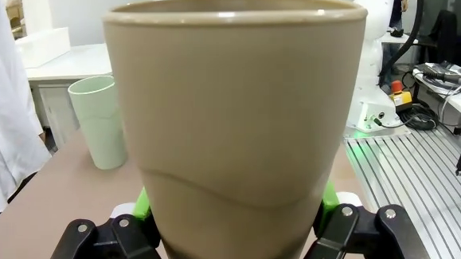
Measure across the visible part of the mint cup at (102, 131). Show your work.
Real span ≈ 17.7 cm
Edge pixels: (89, 77), (111, 168)
Span in pixels = sqrt((111 - 89)^2 + (168 - 77)^2) = 94 px
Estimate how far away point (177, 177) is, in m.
0.073
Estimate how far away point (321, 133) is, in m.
0.069
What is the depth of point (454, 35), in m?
2.154
